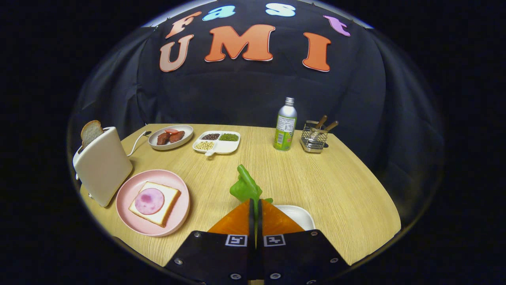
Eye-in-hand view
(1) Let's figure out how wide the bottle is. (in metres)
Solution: 0.06
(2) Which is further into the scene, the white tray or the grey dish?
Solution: grey dish
